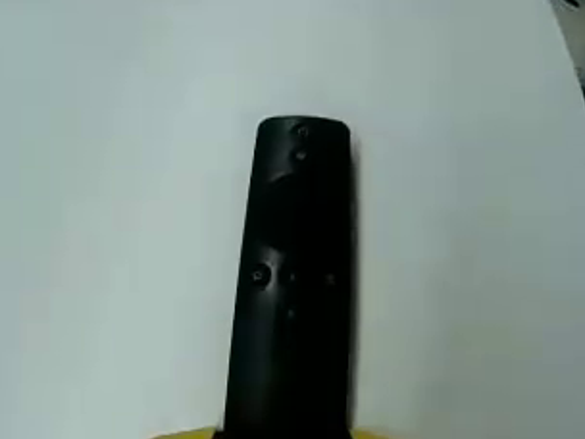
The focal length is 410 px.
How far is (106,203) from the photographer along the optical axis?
0.16 metres

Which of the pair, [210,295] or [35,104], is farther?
[35,104]

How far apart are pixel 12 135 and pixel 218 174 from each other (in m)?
0.12

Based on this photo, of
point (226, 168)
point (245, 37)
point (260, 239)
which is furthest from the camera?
point (245, 37)

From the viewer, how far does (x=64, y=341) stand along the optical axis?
13.4 centimetres

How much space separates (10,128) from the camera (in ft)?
0.59

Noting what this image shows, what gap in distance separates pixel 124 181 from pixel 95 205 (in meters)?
0.02

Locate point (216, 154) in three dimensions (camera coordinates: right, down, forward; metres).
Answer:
(-0.032, -0.027, 0.167)

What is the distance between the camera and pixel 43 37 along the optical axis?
21.2 cm

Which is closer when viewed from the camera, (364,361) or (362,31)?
(364,361)

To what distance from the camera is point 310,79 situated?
18.4 cm

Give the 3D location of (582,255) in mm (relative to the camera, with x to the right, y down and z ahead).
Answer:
(127, 15, 146)

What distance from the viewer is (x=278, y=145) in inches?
5.53

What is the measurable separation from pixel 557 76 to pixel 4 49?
355 millimetres

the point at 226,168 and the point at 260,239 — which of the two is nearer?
the point at 260,239

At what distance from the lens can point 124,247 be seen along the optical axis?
0.15 metres

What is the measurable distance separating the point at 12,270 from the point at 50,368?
0.05 metres

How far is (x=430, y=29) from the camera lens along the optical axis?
0.664ft

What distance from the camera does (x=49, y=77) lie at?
19.4cm

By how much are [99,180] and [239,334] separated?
3.81 inches

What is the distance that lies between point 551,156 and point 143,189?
18.8 centimetres

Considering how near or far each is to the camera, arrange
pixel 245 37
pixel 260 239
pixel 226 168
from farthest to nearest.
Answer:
pixel 245 37 → pixel 226 168 → pixel 260 239

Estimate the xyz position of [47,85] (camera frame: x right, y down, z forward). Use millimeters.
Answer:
(-138, -77, 192)
